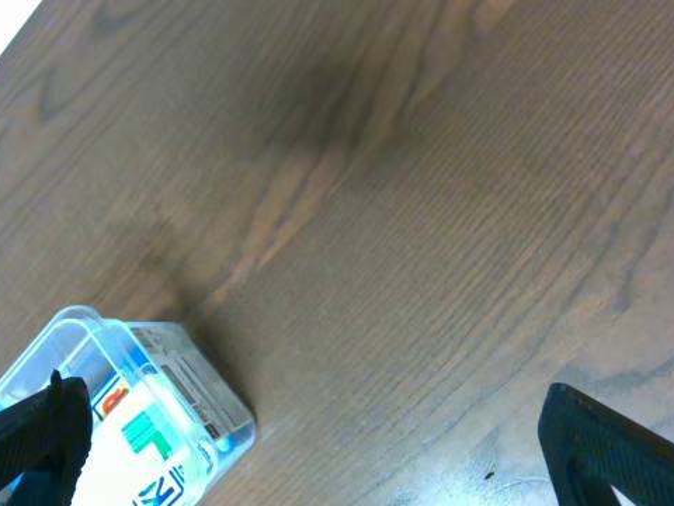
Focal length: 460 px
Q1. Give me the in-plane correction for aiming the gripper at the container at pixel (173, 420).
A1. left 85 mm and down 133 mm

Q2. Distance of the container from the lens?
A2. ~271 mm

